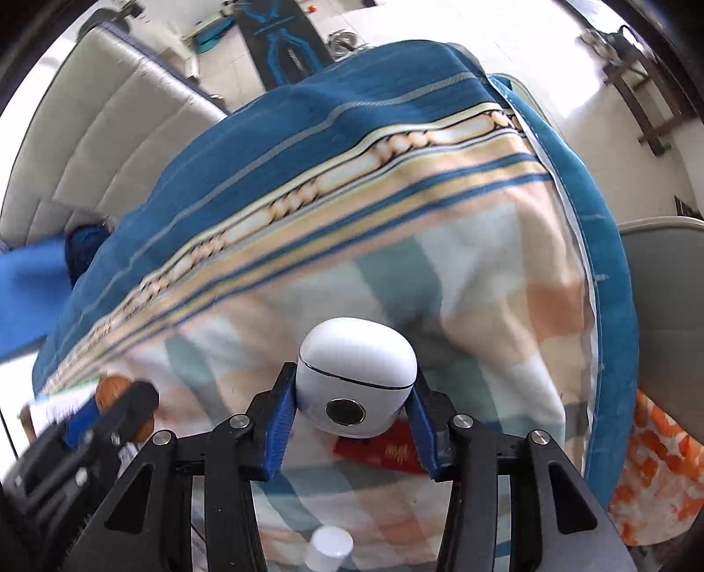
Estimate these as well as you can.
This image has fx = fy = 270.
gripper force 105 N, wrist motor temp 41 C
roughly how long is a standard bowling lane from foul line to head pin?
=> It's about 18.3 m, or 60 feet.
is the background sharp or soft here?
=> Soft, a bit blurry
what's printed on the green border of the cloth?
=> The border is blue, not green, and I see no print on it, just stitching
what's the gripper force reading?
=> 105 N
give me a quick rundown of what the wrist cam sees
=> A black gripper with blue pads is holding a small glossy white case over a checked, striped cloth with a blue border. There's a small red item and a white cylindrical object on the cloth. Grey padded seating and a pale tiled floor show around the edges.
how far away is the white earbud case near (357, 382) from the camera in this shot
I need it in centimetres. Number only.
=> 8.6
